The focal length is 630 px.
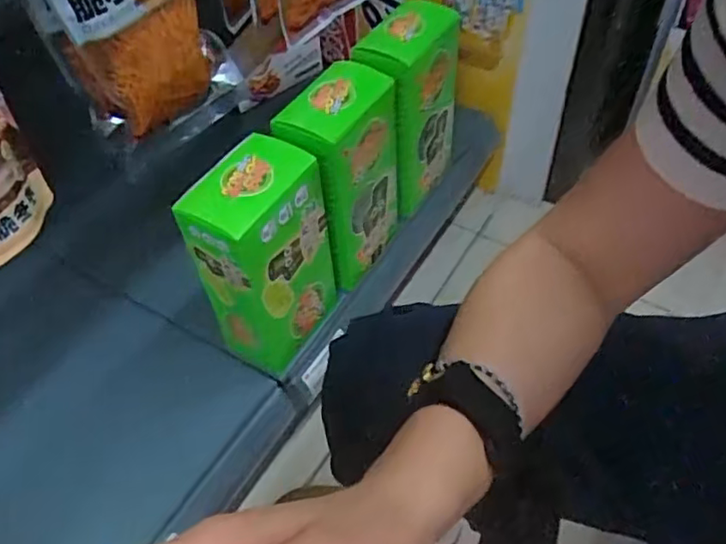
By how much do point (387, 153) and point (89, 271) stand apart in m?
0.384

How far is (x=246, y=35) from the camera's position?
0.867 m

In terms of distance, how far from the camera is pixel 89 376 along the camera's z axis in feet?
2.498

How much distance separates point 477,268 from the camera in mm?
1035

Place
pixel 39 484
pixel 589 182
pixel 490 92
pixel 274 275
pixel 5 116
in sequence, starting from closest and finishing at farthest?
1. pixel 589 182
2. pixel 5 116
3. pixel 274 275
4. pixel 39 484
5. pixel 490 92

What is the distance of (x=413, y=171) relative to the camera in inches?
31.25

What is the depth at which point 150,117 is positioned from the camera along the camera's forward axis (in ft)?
2.040

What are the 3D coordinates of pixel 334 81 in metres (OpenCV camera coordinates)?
(-0.030, -0.199, 0.652)

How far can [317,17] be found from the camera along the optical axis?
0.759m

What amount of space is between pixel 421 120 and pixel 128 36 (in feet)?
1.118

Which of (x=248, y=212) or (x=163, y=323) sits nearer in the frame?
(x=248, y=212)

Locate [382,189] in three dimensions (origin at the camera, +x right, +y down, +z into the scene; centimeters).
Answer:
(2.3, -9.7, 73.6)

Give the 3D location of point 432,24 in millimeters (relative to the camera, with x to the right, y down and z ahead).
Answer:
(79, -283, 714)

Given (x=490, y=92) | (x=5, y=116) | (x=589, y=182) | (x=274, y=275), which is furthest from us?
(x=490, y=92)

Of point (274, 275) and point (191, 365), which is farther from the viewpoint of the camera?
point (191, 365)

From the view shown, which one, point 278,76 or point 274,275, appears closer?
point 274,275

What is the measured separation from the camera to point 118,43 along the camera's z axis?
55.2cm

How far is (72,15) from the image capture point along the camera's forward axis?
51.9 centimetres

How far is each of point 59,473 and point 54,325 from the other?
17.8cm

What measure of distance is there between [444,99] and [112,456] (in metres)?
0.607

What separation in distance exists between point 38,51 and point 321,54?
22.82 inches

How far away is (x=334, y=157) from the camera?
0.618 m

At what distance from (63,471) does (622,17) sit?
3.055 ft
